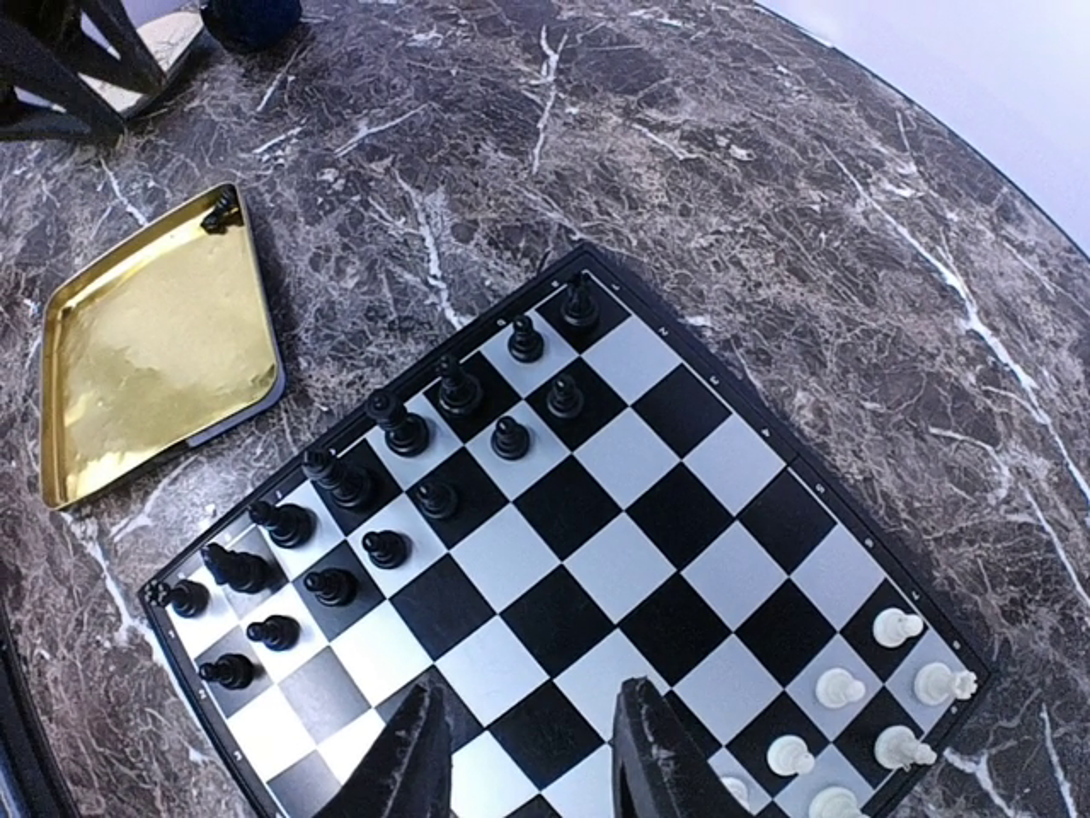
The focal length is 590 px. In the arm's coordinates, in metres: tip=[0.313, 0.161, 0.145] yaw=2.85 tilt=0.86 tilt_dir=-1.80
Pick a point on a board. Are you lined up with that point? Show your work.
Board: at (668, 541)
Going straight down, the gripper lands at: (554, 677)
Gap right in the image ≈ 0.044 m
Gap up in the image ≈ 0.051 m
Image right, in the arm's axes = (cos(yaw), sin(yaw)) = (cos(2.85), sin(2.85)) = (-0.958, 0.287)
Image up, in the arm's axes = (-sin(yaw), cos(yaw)) = (-0.287, -0.958)
Move = gap right * image right + gap up * image up = 0.044 * (-0.958, 0.287) + 0.051 * (-0.287, -0.958) = (-0.057, -0.036) m
Target = tip + move = (0.313, 0.161) + (-0.057, -0.036) = (0.256, 0.125) m
Length of the move = sqrt((-0.057)^2 + (-0.036)^2) = 0.067 m
Lined up (within 0.02 m)? 0.067 >= 0.02, so no
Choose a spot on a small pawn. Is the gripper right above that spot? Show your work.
Small pawn: at (894, 626)
Going straight down, the gripper lands at: (554, 677)
Gap right in the image ≈ 0.132 m
Gap up in the image ≈ 0.008 m
Image right, in the arm's axes = (cos(yaw), sin(yaw)) = (cos(2.85), sin(2.85)) = (-0.958, 0.287)
Image up, in the arm's axes = (-sin(yaw), cos(yaw)) = (-0.287, -0.958)
Move = gap right * image right + gap up * image up = 0.132 * (-0.958, 0.287) + 0.008 * (-0.287, -0.958) = (-0.129, 0.030) m
Target = tip + move = (0.313, 0.161) + (-0.129, 0.030) = (0.184, 0.191) m
Length of the move = sqrt((-0.129)^2 + 0.030^2) = 0.132 m
Lined up (within 0.02 m)? 0.132 >= 0.02, so no
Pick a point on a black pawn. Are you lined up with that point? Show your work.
Black pawn: at (406, 430)
Going straight down, the gripper lands at: (554, 677)
Gap right in the image ≈ -0.061 m
Gap up in the image ≈ 0.098 m
Image right, in the arm's axes = (cos(yaw), sin(yaw)) = (cos(2.85), sin(2.85)) = (-0.958, 0.287)
Image up, in the arm's axes = (-sin(yaw), cos(yaw)) = (-0.287, -0.958)
Move = gap right * image right + gap up * image up = -0.061 * (-0.958, 0.287) + 0.098 * (-0.287, -0.958) = (0.030, -0.111) m
Target = tip + move = (0.313, 0.161) + (0.030, -0.111) = (0.343, 0.050) m
Length of the move = sqrt(0.030^2 + (-0.111)^2) = 0.115 m
Lined up (within 0.02 m)? 0.115 >= 0.02, so no
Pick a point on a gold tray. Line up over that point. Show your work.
Gold tray: at (160, 357)
Going straight down, the gripper lands at: (554, 677)
Gap right in the image ≈ -0.228 m
Gap up in the image ≈ 0.156 m
Image right, in the arm's axes = (cos(yaw), sin(yaw)) = (cos(2.85), sin(2.85)) = (-0.958, 0.287)
Image up, in the arm's axes = (-sin(yaw), cos(yaw)) = (-0.287, -0.958)
Move = gap right * image right + gap up * image up = -0.228 * (-0.958, 0.287) + 0.156 * (-0.287, -0.958) = (0.174, -0.215) m
Target = tip + move = (0.313, 0.161) + (0.174, -0.215) = (0.487, -0.054) m
Length of the move = sqrt(0.174^2 + (-0.215)^2) = 0.277 m
Lined up before the move (within 0.02 m)? 0.277 >= 0.02, so no
